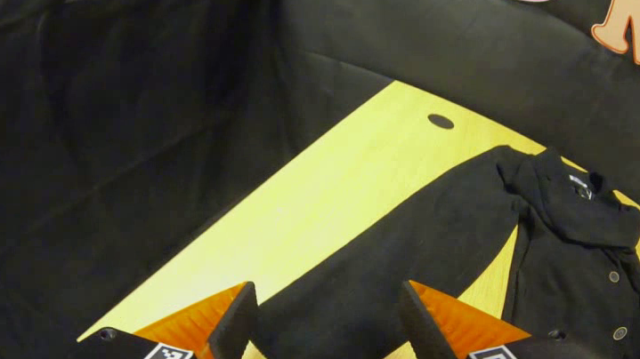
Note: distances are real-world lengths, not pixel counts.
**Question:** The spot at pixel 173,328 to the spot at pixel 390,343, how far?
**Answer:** Around 16.2 cm.

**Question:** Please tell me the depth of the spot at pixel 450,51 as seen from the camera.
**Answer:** 57.4 cm from the camera.

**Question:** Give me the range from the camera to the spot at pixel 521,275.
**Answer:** Somewhere near 22.2 cm.

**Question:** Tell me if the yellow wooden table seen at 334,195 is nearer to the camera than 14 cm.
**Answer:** No.

